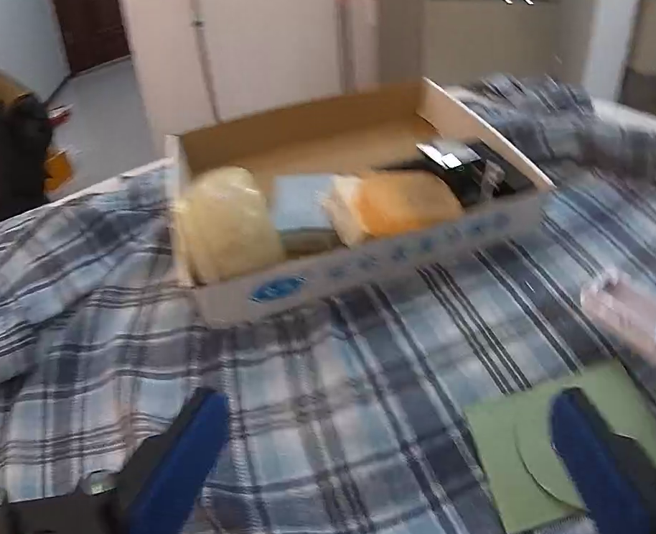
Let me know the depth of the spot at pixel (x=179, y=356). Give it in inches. 9.5 inches
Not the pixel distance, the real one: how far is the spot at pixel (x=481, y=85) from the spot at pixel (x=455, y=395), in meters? 0.402 meters
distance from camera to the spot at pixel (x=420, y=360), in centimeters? 22.5 centimeters
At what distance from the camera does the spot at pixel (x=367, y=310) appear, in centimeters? 25.4 centimeters
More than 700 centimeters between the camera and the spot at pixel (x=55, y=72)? No
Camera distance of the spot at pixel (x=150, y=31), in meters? 1.352 meters
